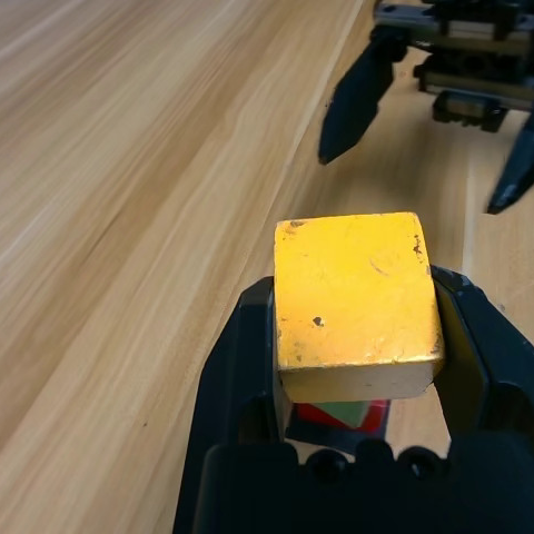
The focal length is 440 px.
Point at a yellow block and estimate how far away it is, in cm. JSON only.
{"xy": [359, 333], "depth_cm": 10.0}
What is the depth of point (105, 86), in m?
0.409
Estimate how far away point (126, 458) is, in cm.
21.6
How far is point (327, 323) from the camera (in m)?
0.101
